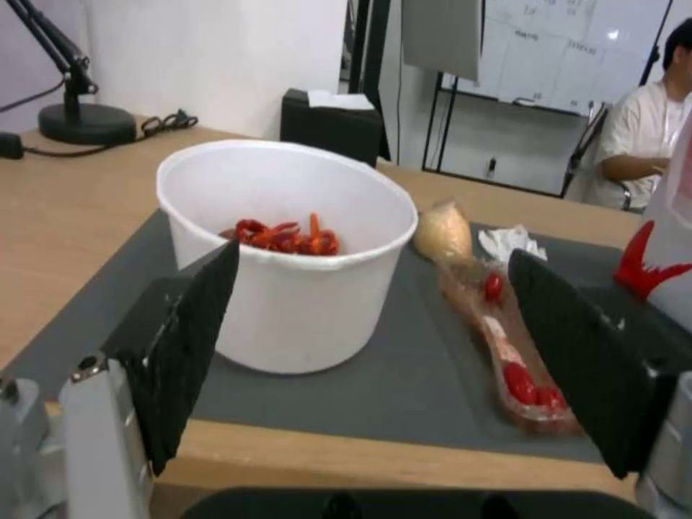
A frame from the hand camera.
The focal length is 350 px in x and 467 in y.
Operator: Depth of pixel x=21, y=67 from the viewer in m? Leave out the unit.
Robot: 0.72
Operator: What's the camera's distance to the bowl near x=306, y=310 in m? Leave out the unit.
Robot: 0.24
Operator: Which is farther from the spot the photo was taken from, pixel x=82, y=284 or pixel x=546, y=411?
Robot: pixel x=82, y=284
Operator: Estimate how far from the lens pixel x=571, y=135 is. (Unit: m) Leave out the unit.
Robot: 3.05
